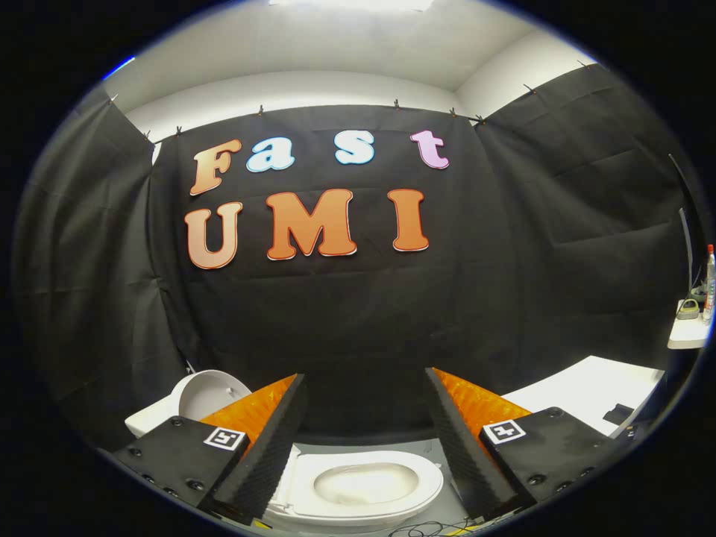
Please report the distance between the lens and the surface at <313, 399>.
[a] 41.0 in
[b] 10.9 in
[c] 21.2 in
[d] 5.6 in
[a]
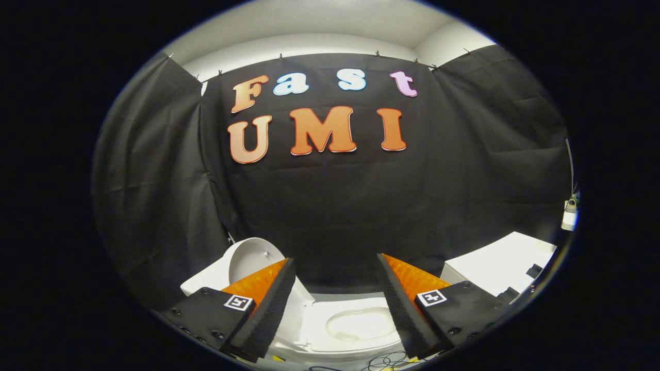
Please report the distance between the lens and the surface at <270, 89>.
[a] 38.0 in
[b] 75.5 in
[a]
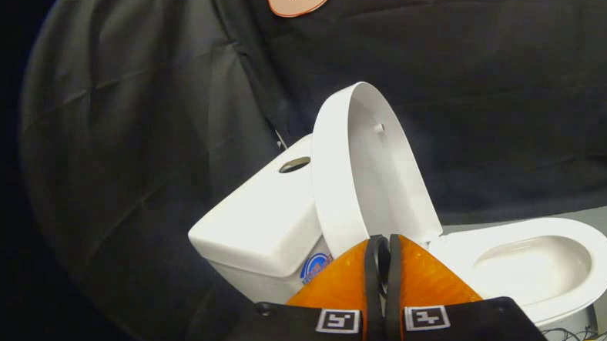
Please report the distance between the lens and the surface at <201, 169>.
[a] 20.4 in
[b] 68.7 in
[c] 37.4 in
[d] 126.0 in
[c]
